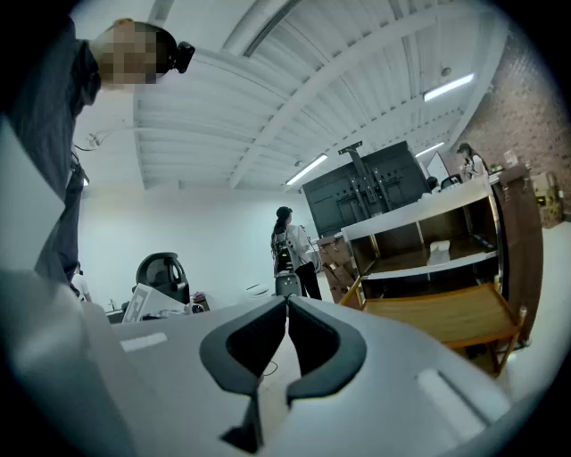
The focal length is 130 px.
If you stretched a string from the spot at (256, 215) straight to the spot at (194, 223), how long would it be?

The spot at (256, 215) and the spot at (194, 223) sit about 1.4 m from each other.

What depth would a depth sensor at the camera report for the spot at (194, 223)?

Along the camera's viewing axis, the spot at (194, 223) is 2.2 m out.

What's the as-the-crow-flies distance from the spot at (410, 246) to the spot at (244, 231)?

The direct distance between the spot at (410, 246) and the spot at (244, 231) works out to 2.8 m.

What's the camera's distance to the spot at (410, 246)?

The spot at (410, 246) is at a depth of 0.8 m.

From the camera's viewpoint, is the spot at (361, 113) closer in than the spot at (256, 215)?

Yes

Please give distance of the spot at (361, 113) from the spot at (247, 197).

Between the spot at (361, 113) and the spot at (247, 197), the distance is 3.1 m.

